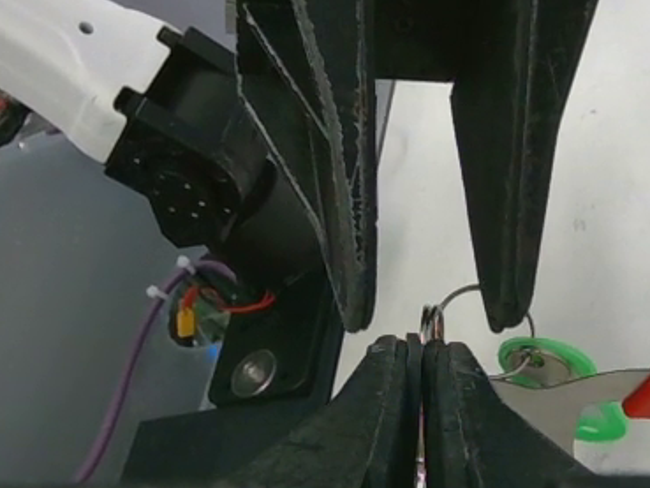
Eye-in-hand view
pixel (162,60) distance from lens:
0.395m
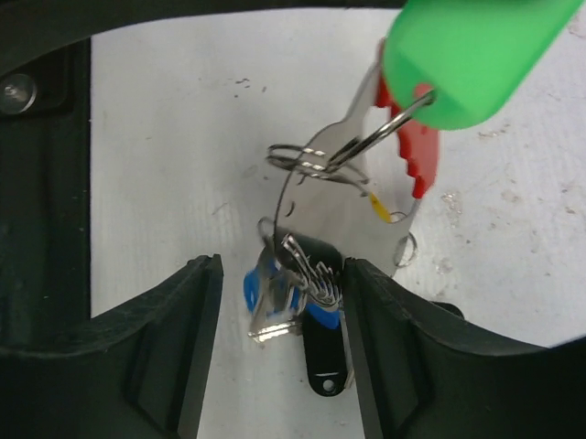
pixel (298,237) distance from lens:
0.130m
